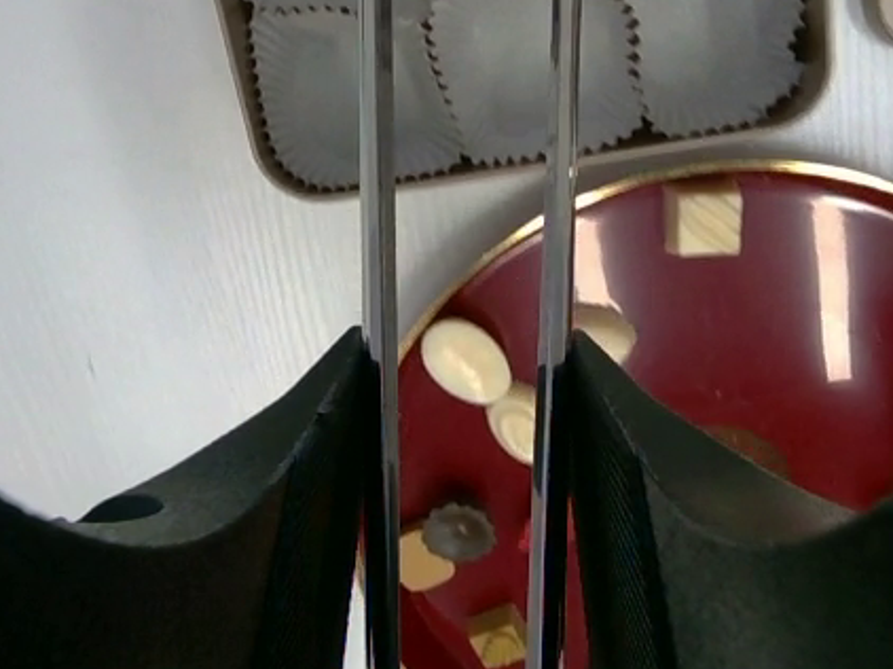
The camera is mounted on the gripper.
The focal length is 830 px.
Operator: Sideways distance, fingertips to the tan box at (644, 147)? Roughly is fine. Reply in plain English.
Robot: In the left-right direction, the tan box at (644, 147) is displaced from the claw by 2 in right.
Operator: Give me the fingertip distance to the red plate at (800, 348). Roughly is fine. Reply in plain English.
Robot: The red plate at (800, 348) sits 9 in from the gripper's fingertips.
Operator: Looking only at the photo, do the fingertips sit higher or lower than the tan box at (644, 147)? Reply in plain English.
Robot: In the photo, the fingertips appear lower than the tan box at (644, 147).
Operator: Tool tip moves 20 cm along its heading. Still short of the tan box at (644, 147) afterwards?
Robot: no
